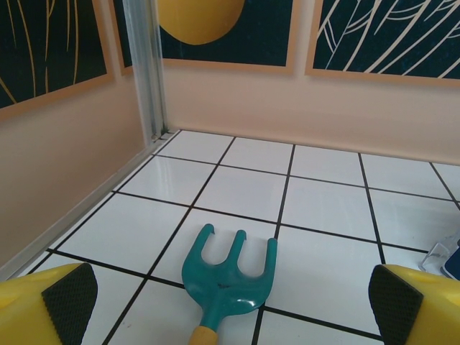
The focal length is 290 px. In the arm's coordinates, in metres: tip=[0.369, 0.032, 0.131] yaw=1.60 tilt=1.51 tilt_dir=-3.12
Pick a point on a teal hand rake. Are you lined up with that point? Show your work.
Teal hand rake: at (228, 274)
Where the gripper would land if lowered vertically: below the image
Error right in the image ≈ 0.000 m
Error up in the image ≈ 0.088 m
Image right, in the arm's axes = (cos(yaw), sin(yaw)) = (cos(1.60), sin(1.60)) = (-0.029, 1.000)
Image up, in the arm's axes = (-sin(yaw), cos(yaw)) = (-1.000, -0.029)
Move = error right × image right + error up × image up = 0.000 × (-0.029, 1.000) + 0.088 × (-1.000, -0.029) = (-0.088, -0.003) m
Goal = tip + move = (0.369, 0.032) + (-0.088, -0.003) = (0.281, 0.029) m
Distance to move = √((-0.088)² + (-0.003)²) = 0.088 m
Lined up (within 0.02 m)? 0.088 ≥ 0.02, so no
